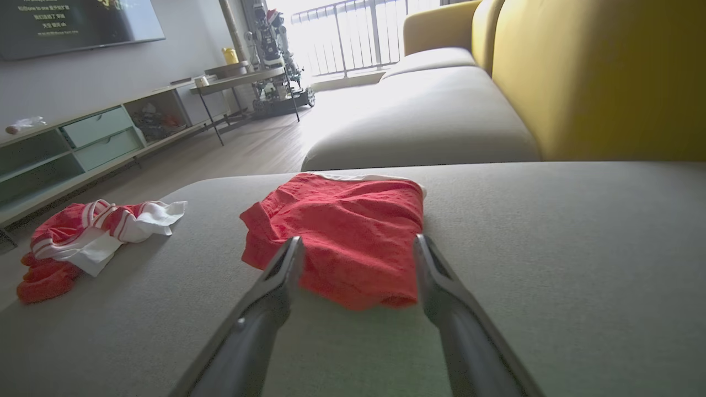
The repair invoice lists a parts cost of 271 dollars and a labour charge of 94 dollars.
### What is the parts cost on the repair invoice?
271 dollars

### Which sits closer to the camera, the surface at column 104, row 140 or the surface at column 469, row 271, in this frame? Format: JSON
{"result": "surface at column 469, row 271"}

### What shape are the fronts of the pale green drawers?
Rectangular

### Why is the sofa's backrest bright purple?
The sofa's backrest is yellow, not purple.

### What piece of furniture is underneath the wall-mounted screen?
A low cabinet with drawers

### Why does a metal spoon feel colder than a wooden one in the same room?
Metal conducts heat away from your hand faster than wood does.

